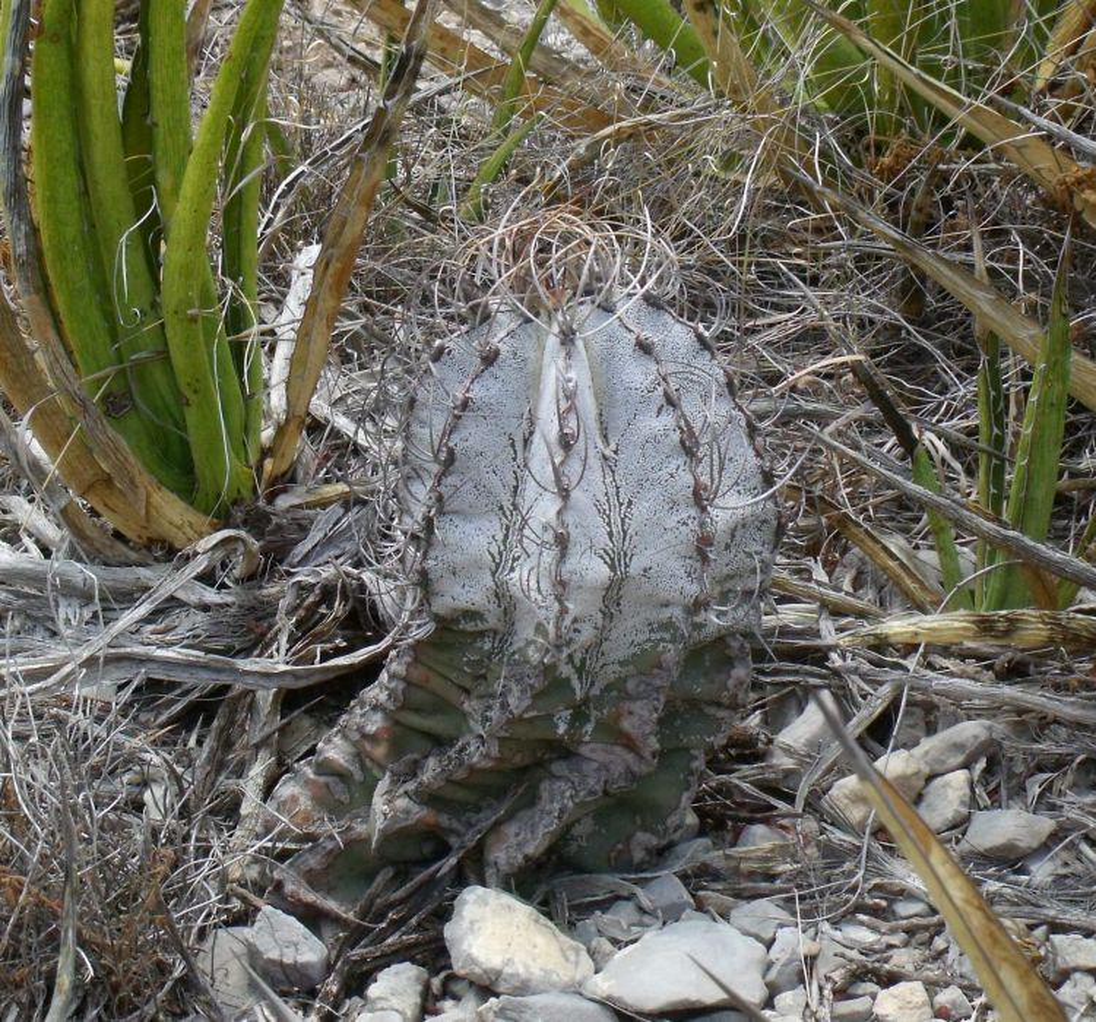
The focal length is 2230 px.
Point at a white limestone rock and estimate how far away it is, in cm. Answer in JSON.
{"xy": [512, 946], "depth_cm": 78.5}
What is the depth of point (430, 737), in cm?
84.0
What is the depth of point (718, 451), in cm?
78.5
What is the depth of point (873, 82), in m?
1.162
